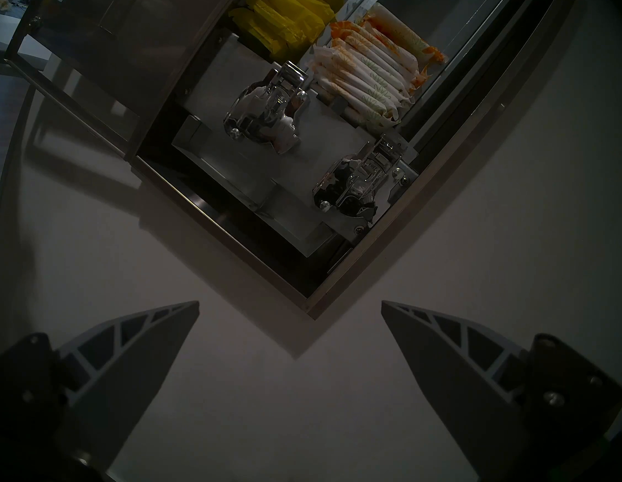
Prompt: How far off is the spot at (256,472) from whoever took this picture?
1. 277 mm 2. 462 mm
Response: 2

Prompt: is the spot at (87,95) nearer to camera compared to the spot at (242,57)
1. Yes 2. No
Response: 2

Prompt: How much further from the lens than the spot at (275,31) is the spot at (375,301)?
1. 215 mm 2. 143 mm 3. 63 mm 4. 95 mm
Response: 4

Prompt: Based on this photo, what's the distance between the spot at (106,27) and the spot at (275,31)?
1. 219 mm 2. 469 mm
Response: 1

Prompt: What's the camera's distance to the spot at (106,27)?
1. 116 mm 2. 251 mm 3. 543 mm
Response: 2

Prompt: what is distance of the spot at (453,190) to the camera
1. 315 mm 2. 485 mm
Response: 1

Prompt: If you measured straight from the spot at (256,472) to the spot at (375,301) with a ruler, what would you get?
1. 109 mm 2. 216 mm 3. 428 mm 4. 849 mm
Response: 3

